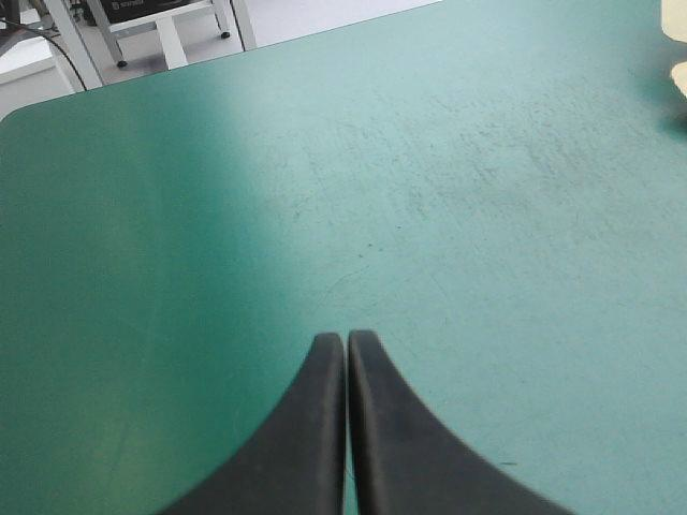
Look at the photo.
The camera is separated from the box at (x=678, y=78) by 18.8 inches.
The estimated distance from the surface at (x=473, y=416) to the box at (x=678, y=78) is 14.6 inches.
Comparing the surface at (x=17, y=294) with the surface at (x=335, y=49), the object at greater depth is the surface at (x=335, y=49).
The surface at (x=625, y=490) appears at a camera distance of 10.7 inches.
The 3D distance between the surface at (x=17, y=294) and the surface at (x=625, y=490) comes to 17.8 inches.
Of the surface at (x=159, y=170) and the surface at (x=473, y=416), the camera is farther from the surface at (x=159, y=170).
